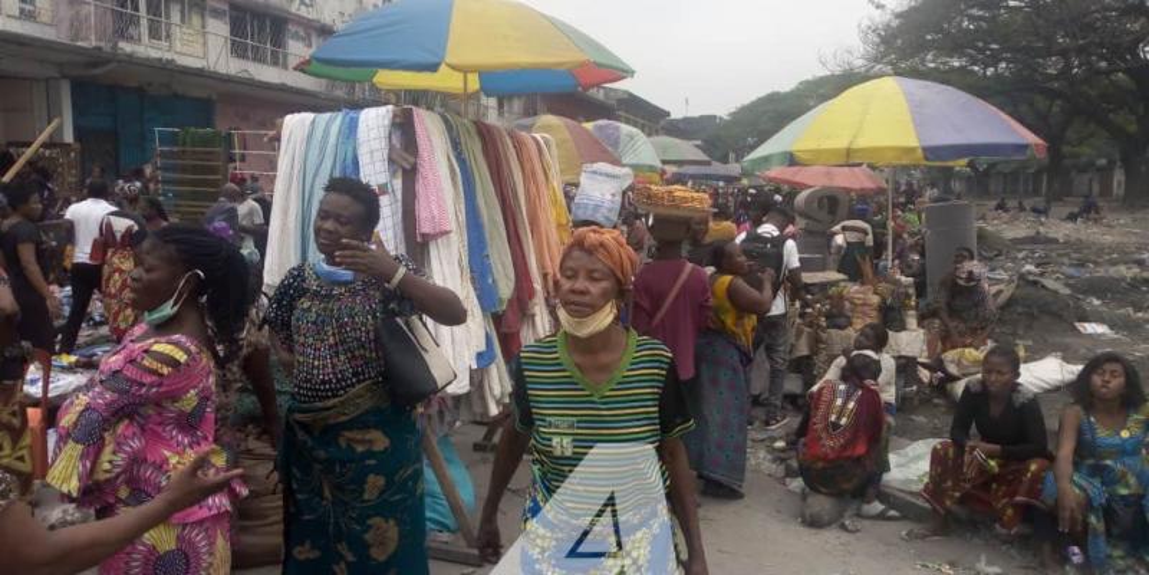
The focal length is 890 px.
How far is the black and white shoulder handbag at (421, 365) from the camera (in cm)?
278.9
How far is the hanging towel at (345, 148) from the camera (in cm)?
393.0
